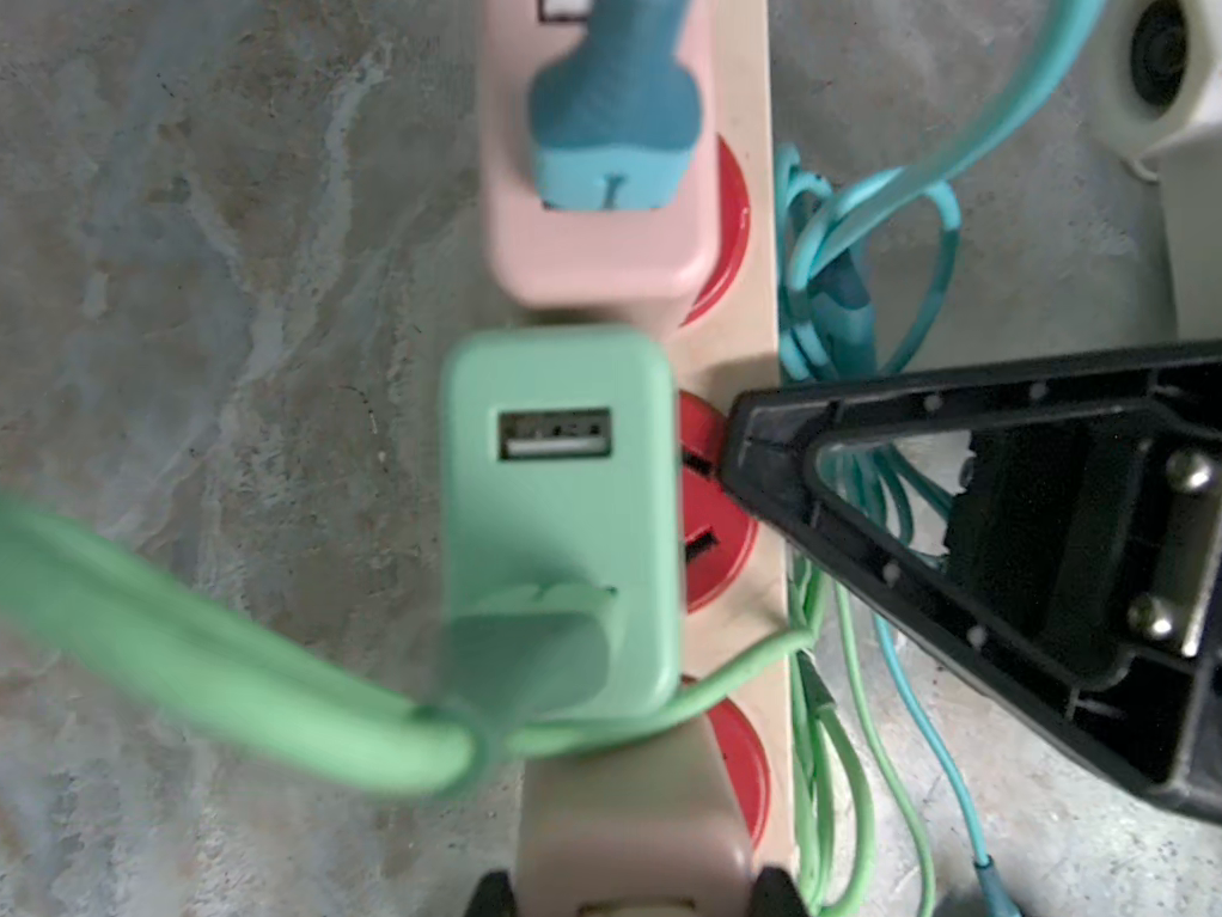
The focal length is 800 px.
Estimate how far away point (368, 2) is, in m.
0.22
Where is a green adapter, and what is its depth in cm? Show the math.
Location: (557, 401)
Endpoints: (444, 532), (679, 535)
Apparent span = √((679 - 444)² + (535 - 532)²) = 235 px
Real span ≈ 2.7 cm
Distance from the camera = focal length × real span / apparent span = 800 × 2.7 / 235 = 9.2 cm
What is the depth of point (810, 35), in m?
0.25
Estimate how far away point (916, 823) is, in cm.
24.8
